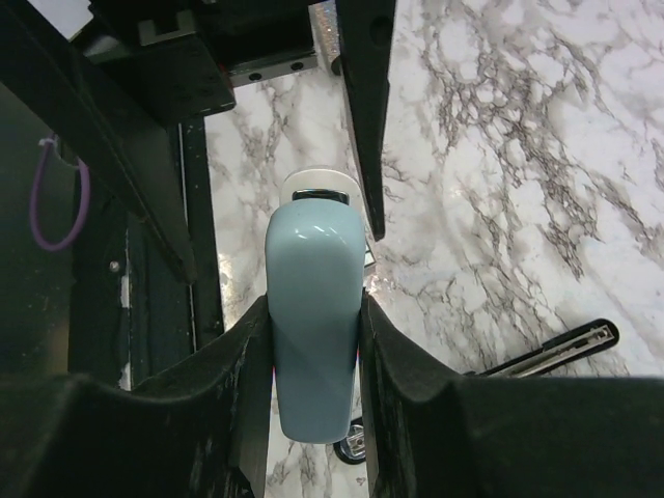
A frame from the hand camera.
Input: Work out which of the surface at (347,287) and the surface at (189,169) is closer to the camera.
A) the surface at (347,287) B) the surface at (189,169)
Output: A)
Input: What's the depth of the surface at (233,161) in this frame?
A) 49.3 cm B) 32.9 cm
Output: A)
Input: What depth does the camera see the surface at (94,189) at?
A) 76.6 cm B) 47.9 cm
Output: B)
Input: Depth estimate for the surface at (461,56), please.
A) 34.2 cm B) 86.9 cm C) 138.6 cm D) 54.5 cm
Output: D)
